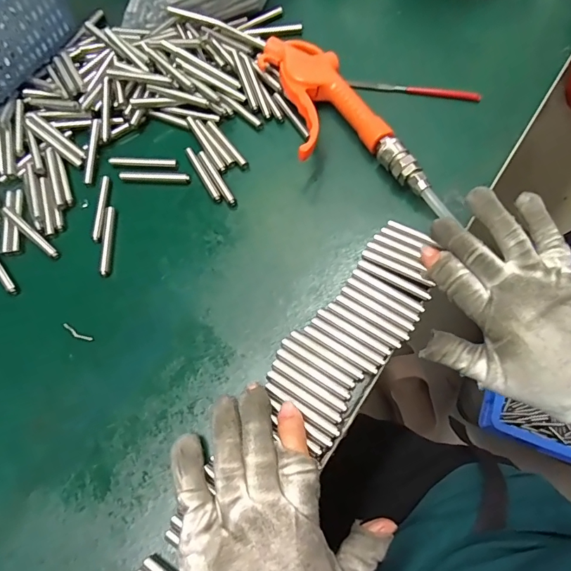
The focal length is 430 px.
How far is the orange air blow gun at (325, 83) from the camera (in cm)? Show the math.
Edges: (304, 41), (439, 217)
Real size ~ 18.3 cm
Size in pixels = sqrt((439 - 304)**2 + (217 - 41)**2) = 222 px
Distance from the camera = focal length * real size / size in pixels = 430 * 18.3 / 222 = 35.4 cm
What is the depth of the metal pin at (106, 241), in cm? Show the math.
Edges: (110, 206), (105, 277)
Real size ~ 5.6 cm
Size in pixels = sqrt((110 - 105)**2 + (277 - 206)**2) = 71 px
Distance from the camera = focal length * real size / size in pixels = 430 * 5.6 / 71 = 33.9 cm
